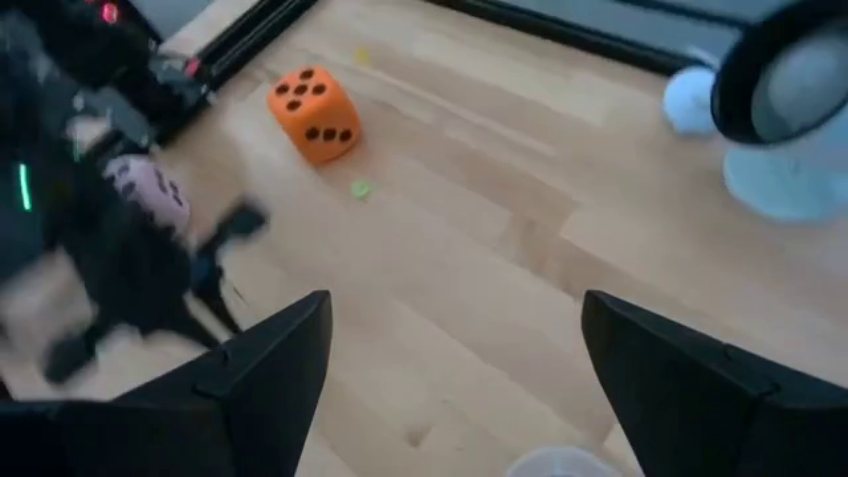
lateral and vertical TCP move to the orange die: Left 13.2 centimetres and up 2.5 centimetres.
fingers to the orange die forward along the gripper's pointing direction: 38.8 centimetres.
